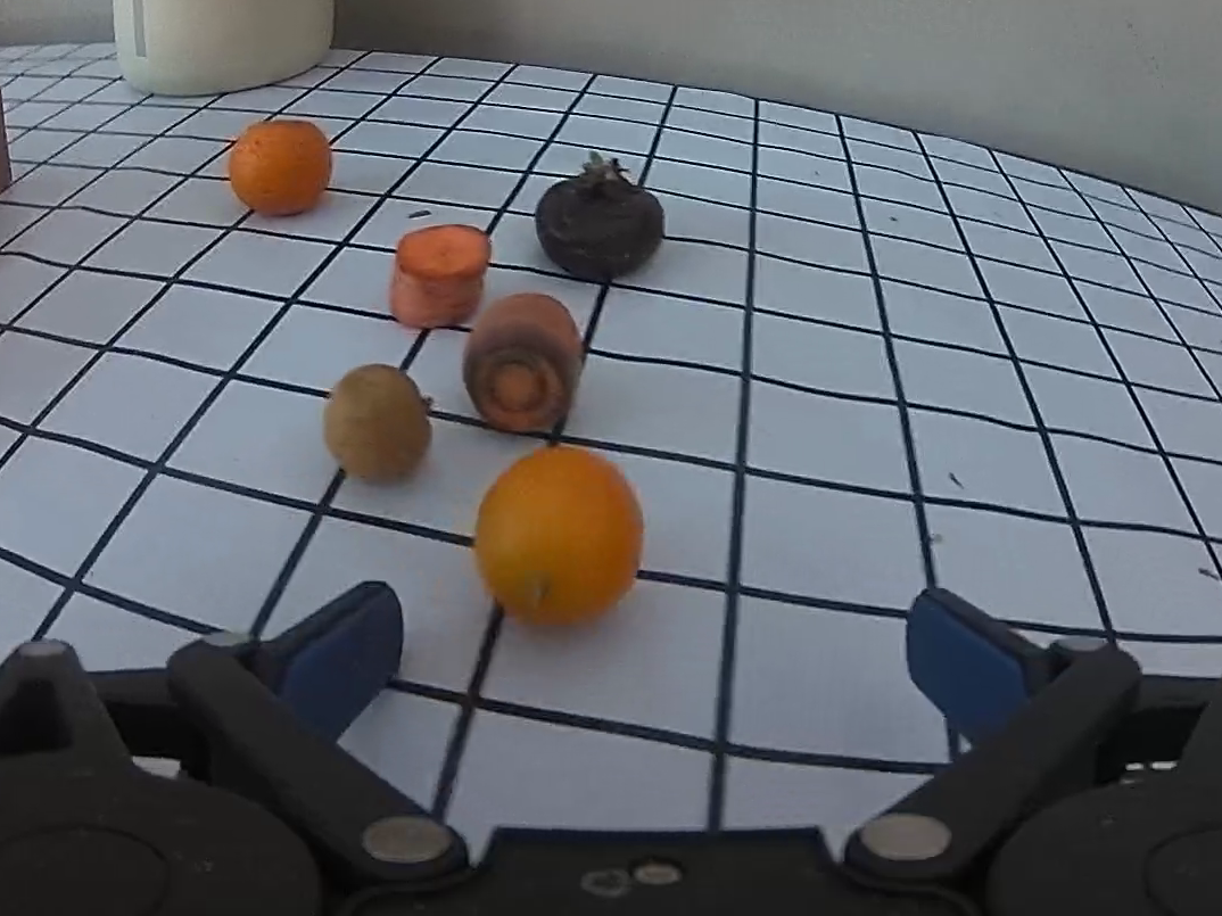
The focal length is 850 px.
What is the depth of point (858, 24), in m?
0.466
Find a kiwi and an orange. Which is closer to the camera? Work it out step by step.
Kiwi: at (376, 421), depth ~ 17.7 cm
Orange: at (558, 535), depth ~ 14.7 cm
Depths: 14.7 < 17.7
Closer: orange
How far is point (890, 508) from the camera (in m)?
0.208
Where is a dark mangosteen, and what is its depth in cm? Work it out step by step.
Position in the image: (597, 224)
Endpoints: (557, 182), (642, 267)
Size in pixels = sqrt((642 - 557)**2 + (267 - 182)**2) = 120 px
True size ~ 4.1 cm
Distance = focal length * true size / size in pixels = 850 * 4.1 / 120 = 29.0 cm
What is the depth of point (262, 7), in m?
0.379
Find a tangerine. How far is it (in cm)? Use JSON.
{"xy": [279, 167], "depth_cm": 27.5}
